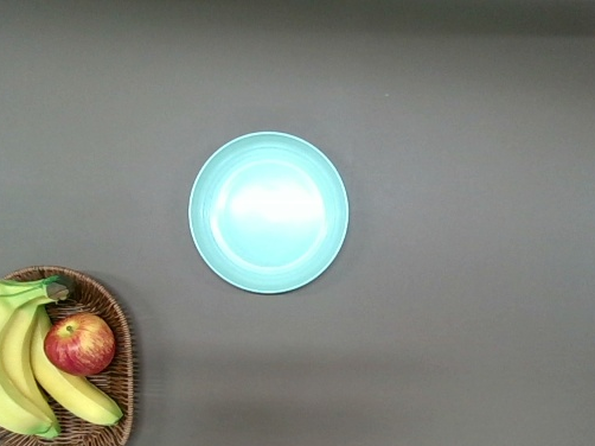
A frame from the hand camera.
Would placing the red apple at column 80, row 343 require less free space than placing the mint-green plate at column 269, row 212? yes
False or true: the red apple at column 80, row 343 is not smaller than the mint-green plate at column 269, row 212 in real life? false
